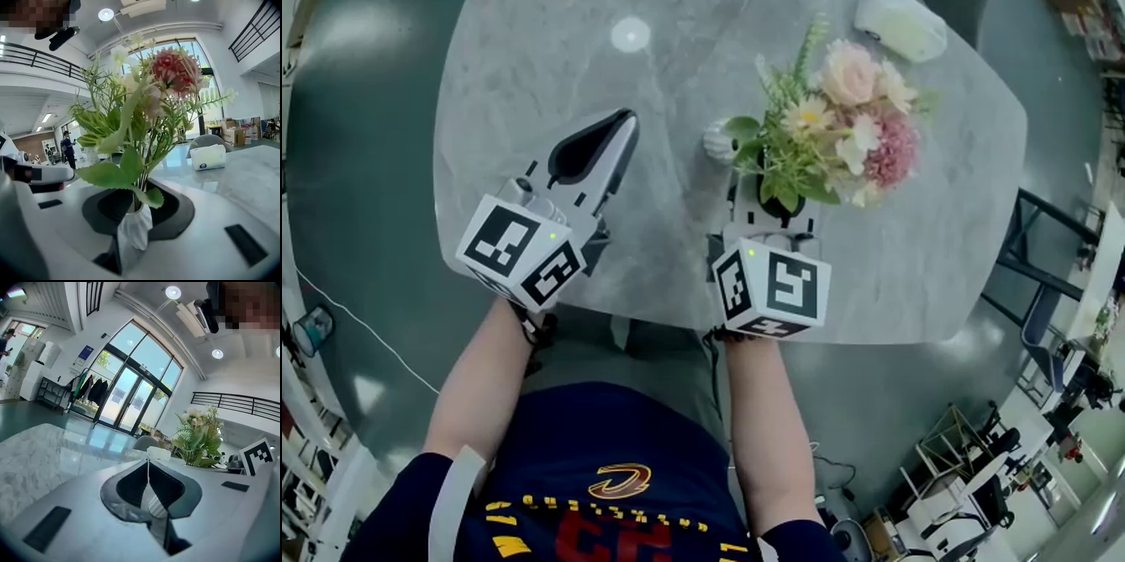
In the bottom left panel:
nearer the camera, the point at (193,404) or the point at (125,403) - The point at (125,403).
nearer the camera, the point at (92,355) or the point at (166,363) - The point at (92,355).
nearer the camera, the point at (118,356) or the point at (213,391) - The point at (118,356).
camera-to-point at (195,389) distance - 4.22 m.
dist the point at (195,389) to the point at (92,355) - 5.39 m.
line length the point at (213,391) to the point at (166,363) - 2.86 m.
